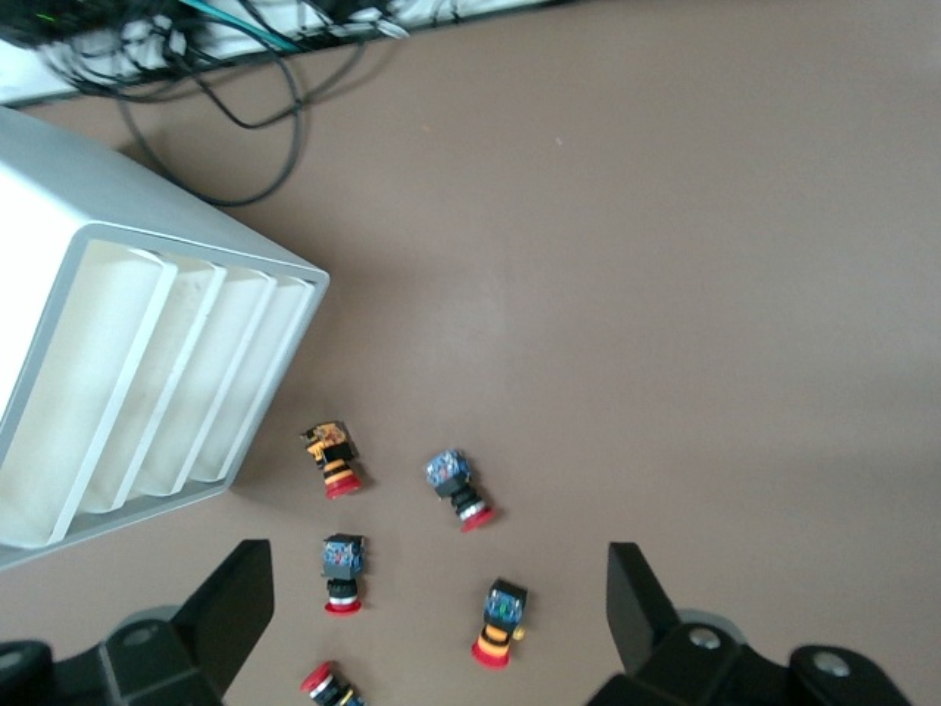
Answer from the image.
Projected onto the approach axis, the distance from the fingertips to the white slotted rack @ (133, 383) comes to 11.4 inches.
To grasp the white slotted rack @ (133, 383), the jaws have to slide left.
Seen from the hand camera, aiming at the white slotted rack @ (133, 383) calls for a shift up.
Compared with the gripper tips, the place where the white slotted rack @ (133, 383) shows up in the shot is higher.
